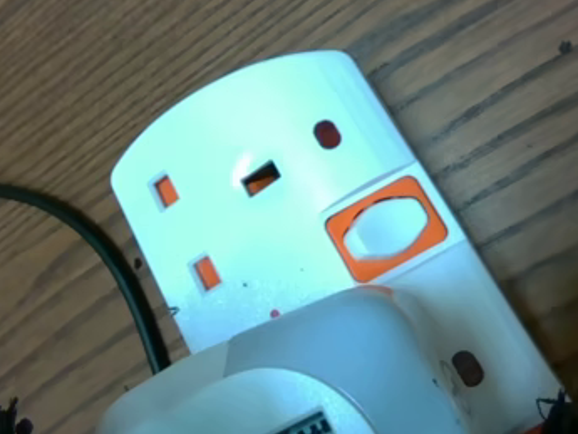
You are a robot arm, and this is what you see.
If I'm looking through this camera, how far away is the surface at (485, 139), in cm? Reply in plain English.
The distance from the camera to the surface at (485, 139) is 12.9 cm.

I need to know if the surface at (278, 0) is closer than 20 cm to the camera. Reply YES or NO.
YES

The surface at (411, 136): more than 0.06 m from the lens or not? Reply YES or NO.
YES

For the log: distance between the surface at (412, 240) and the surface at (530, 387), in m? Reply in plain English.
The surface at (530, 387) lies at a distance from the surface at (412, 240) of about 0.036 m.

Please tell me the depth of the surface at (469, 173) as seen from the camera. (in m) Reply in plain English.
The depth of the surface at (469, 173) is 0.130 m.

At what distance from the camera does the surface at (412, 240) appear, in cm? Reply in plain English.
The surface at (412, 240) has a depth from the camera of 11.1 cm.

